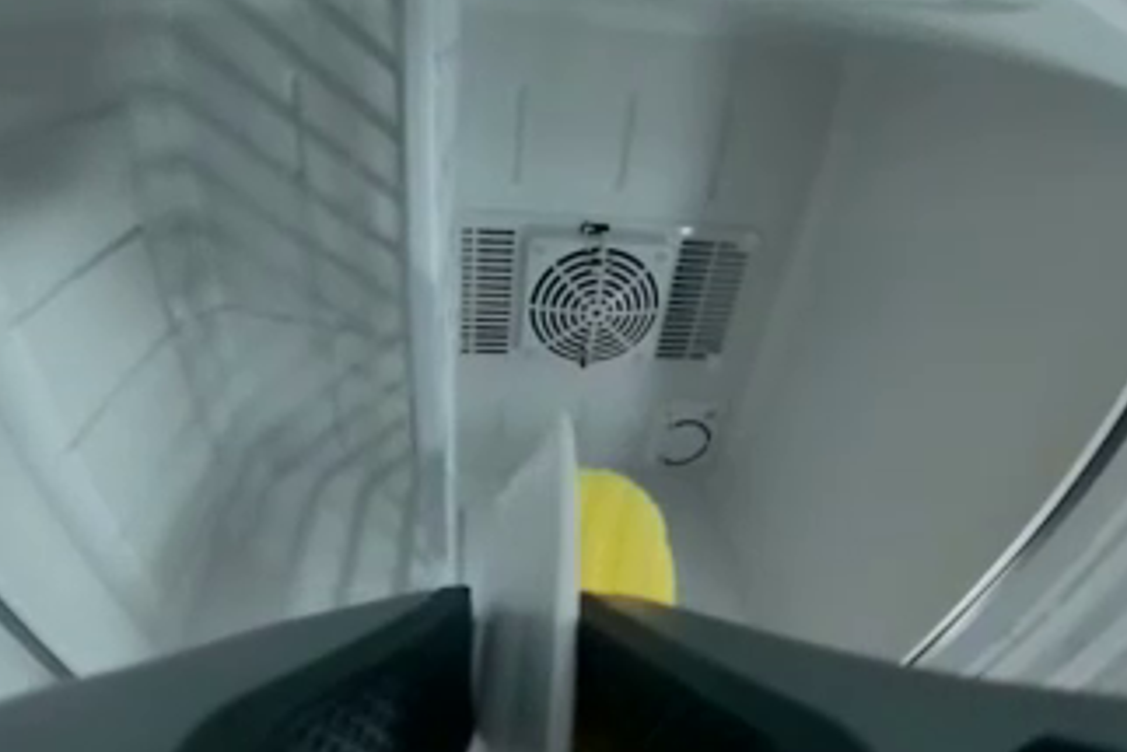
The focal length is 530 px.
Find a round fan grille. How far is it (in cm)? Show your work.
Location: (589, 309)
Edges: (529, 321), (655, 289)
Span in the image = √((655 − 529)² + (321 − 289)²) = 130 px
Actual span ≈ 8.2 cm
Distance = focal length × actual span / span in the image = 530 × 8.2 / 130 = 33.4 cm
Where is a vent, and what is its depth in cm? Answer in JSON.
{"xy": [708, 278], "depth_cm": 33.3}
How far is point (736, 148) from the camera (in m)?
0.288
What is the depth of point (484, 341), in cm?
34.7
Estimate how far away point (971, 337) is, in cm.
19.7
